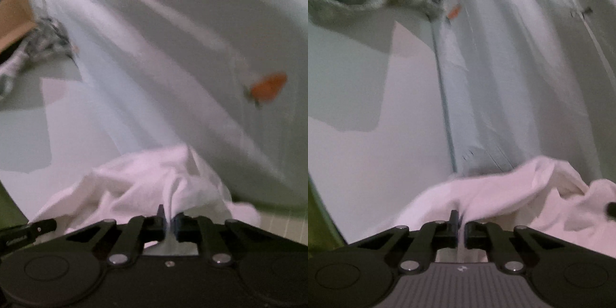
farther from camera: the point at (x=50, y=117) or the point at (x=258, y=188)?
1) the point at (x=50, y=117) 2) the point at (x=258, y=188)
1
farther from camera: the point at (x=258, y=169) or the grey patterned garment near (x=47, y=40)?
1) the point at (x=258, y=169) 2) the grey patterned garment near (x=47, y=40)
2
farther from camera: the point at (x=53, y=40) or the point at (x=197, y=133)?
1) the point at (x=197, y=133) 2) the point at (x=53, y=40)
2
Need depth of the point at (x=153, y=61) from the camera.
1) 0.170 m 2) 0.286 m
2
